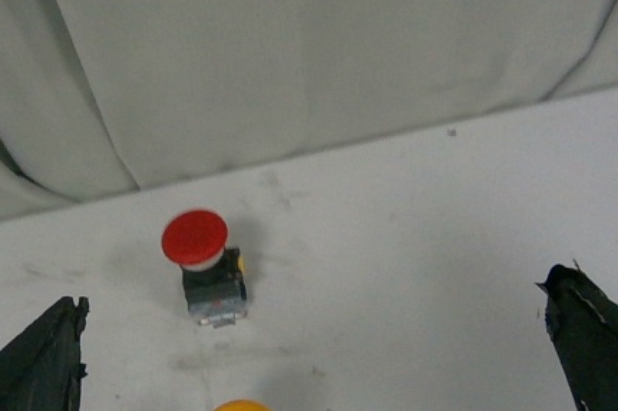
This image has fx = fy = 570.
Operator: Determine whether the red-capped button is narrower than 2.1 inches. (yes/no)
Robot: Yes.
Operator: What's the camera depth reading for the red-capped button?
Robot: 12.6 inches.
